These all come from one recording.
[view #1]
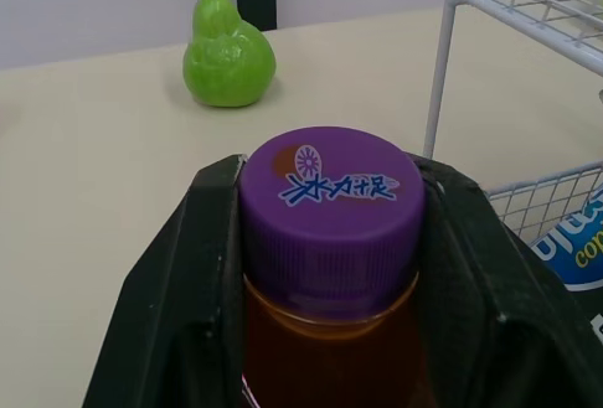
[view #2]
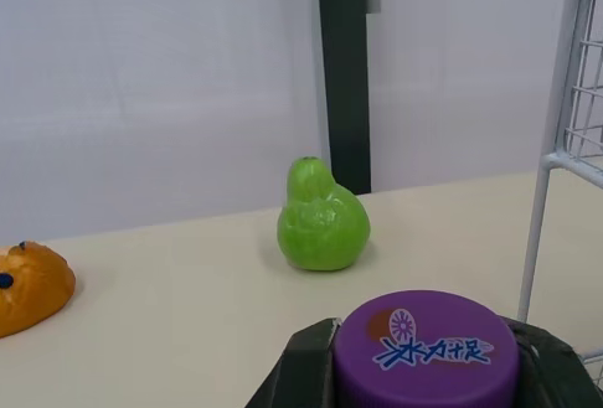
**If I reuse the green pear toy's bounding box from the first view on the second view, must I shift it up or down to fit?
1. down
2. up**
1

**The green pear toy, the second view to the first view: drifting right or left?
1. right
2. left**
2

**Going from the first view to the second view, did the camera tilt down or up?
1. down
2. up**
2

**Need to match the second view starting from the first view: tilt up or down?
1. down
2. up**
2

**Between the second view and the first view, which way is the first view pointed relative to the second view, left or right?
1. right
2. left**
1

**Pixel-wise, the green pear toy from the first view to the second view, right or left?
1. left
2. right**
2

